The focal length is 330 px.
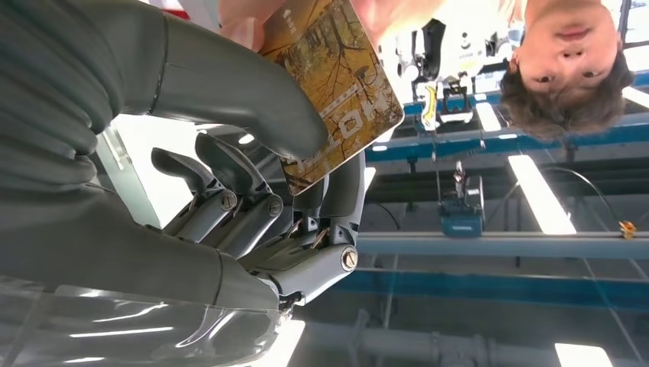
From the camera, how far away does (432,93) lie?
2053 millimetres

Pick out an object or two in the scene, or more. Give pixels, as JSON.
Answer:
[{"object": "gold patterned card", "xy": [333, 89]}]

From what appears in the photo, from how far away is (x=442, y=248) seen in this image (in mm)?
2494

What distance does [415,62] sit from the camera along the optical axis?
6.502ft

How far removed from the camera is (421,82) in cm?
206.7
